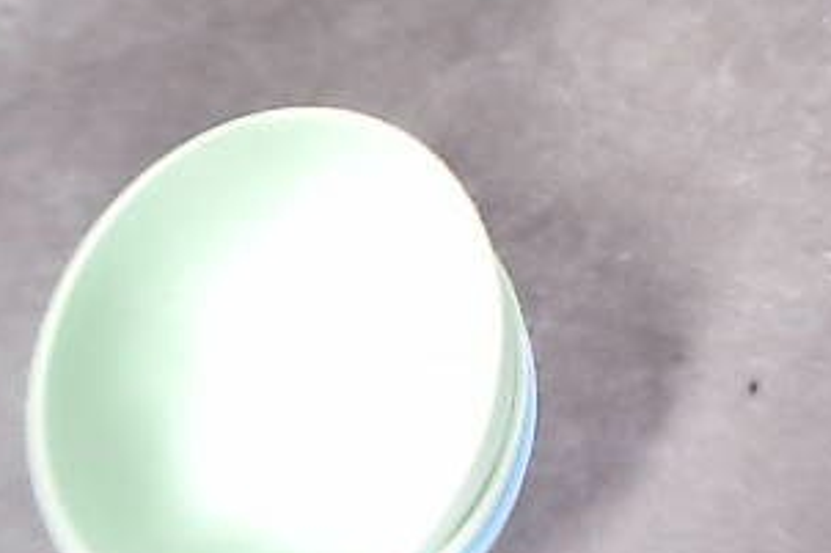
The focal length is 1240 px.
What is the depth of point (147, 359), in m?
0.364
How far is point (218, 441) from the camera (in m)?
0.368
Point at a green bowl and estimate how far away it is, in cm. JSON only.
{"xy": [282, 386], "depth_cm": 36.7}
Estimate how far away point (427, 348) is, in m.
0.351
